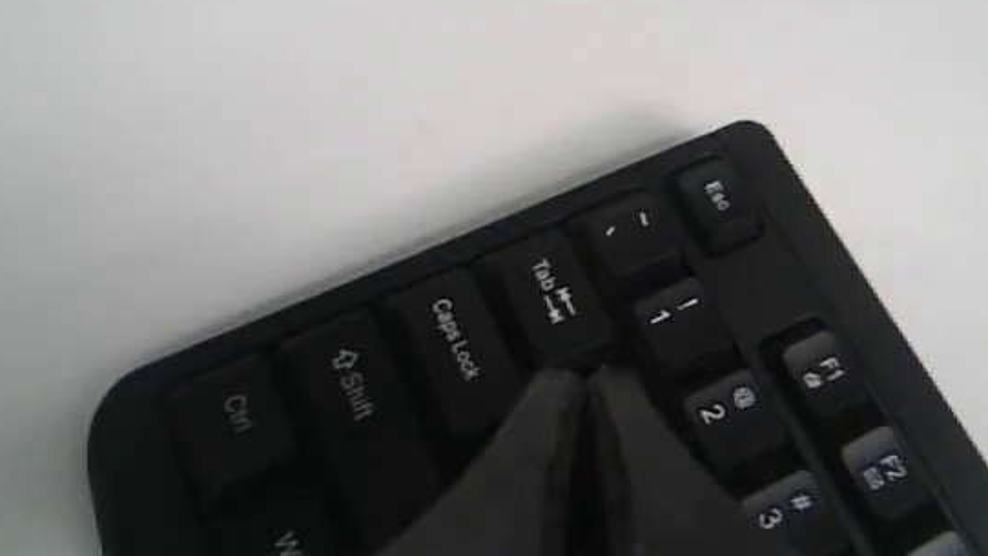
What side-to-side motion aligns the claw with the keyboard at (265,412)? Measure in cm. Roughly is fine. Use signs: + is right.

-5

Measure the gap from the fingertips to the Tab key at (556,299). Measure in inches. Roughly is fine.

2

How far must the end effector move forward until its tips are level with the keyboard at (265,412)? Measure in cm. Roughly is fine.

3

